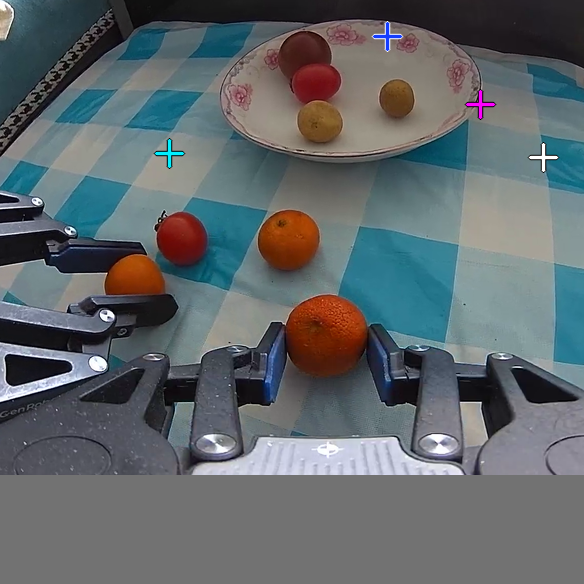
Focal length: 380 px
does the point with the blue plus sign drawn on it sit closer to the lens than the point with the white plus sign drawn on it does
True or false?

False

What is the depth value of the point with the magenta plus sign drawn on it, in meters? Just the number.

0.252

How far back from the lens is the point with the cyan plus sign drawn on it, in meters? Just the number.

0.275

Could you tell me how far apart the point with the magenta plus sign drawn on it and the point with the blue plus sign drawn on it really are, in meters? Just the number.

0.101

